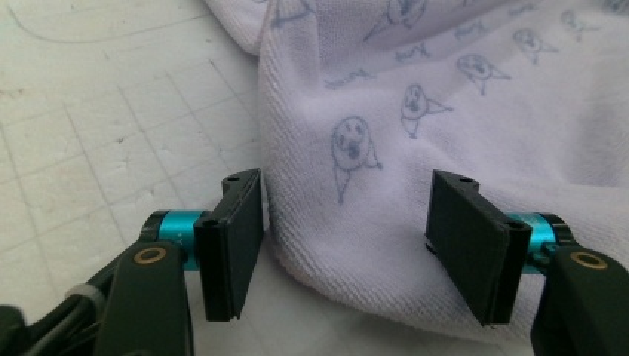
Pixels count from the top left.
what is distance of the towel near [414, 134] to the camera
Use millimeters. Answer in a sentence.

The camera sees the towel near [414, 134] at a depth of 130 millimeters.

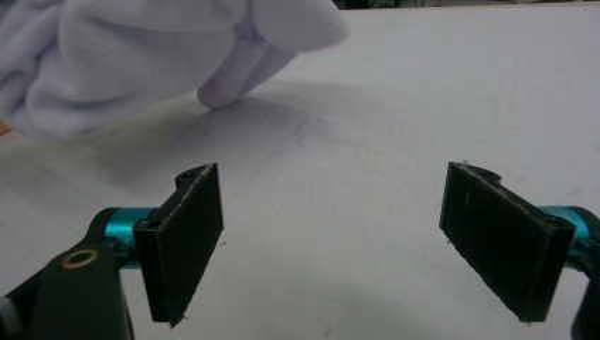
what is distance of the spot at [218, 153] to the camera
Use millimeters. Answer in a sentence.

The camera sees the spot at [218, 153] at a depth of 241 millimeters.

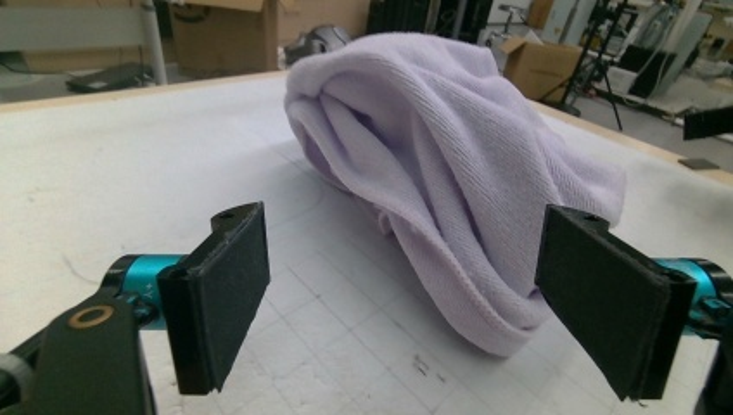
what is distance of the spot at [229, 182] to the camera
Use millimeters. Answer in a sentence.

The camera sees the spot at [229, 182] at a depth of 248 millimeters.

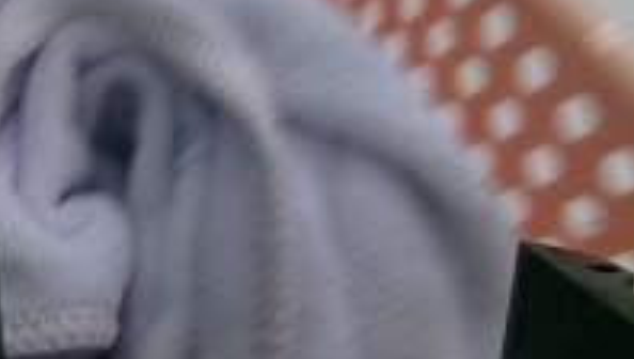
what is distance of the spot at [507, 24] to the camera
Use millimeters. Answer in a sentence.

The camera sees the spot at [507, 24] at a depth of 181 millimeters.

